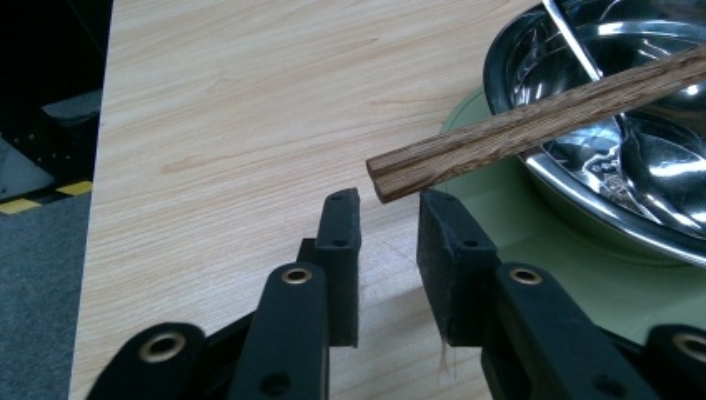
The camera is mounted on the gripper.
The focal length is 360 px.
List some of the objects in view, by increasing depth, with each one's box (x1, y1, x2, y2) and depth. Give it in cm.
1. brown wooden chopsticks: [366, 45, 706, 203], 11.4 cm
2. green plate: [436, 90, 706, 343], 12.8 cm
3. metal spoon: [543, 0, 706, 238], 13.7 cm
4. stainless steel bowl: [485, 0, 706, 267], 14.8 cm

